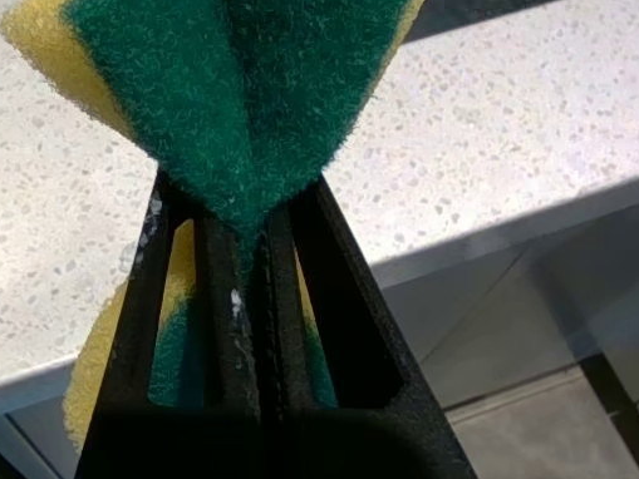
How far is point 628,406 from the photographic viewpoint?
3.945 ft

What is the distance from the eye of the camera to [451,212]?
36.6 centimetres

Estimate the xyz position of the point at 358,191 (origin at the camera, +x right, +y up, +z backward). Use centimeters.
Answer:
(1.5, 2.1, -36.3)

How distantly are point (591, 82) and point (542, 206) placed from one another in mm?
73

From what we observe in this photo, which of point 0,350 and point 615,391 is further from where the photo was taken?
point 615,391

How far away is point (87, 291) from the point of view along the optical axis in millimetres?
325

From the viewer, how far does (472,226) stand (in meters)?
0.365

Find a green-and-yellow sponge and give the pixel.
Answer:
(226, 43)

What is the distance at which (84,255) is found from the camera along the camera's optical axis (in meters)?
0.331

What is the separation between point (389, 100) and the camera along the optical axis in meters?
0.382

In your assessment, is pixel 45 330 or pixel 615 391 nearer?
pixel 45 330

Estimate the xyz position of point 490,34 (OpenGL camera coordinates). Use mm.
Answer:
(79, 98, -406)

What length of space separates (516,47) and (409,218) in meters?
0.110

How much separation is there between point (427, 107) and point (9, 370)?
0.218m

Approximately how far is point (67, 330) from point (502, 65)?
23.5cm

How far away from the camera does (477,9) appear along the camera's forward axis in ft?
2.386

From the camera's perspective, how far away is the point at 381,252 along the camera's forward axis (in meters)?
0.350
